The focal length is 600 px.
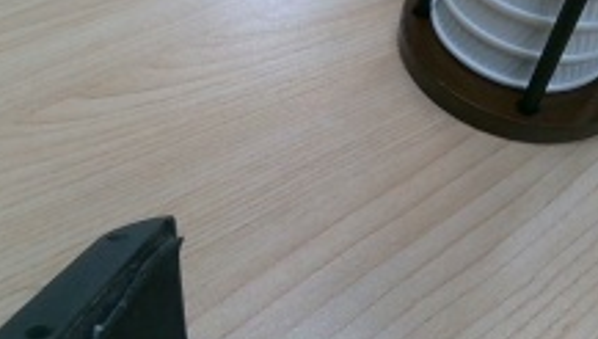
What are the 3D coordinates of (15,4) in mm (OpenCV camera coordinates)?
(-119, -69, 267)

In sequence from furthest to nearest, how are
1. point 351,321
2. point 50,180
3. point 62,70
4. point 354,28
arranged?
point 354,28
point 62,70
point 50,180
point 351,321

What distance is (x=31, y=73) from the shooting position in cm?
24.3

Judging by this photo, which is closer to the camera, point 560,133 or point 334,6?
point 560,133

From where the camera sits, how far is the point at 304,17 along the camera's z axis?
270 millimetres

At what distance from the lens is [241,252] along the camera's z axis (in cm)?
19.7

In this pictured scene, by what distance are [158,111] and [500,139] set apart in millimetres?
132

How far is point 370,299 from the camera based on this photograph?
0.19 m

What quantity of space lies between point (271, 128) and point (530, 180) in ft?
0.33

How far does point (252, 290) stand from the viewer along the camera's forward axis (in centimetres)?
18.8

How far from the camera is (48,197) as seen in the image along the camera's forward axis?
0.21m

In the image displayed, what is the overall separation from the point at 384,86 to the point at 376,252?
7.8cm

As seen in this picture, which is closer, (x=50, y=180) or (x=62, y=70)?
(x=50, y=180)

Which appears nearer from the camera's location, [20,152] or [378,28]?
[20,152]

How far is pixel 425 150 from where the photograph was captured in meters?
0.23

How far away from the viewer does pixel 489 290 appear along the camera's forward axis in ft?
0.62

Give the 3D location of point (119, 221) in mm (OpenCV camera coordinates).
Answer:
(-59, 18, 203)

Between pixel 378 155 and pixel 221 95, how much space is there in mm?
66

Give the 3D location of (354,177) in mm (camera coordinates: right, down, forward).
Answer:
(20, 3, 217)

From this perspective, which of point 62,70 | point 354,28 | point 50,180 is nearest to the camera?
point 50,180

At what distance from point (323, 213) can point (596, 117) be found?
115 mm

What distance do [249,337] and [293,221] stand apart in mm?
44

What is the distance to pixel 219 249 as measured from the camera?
197 mm
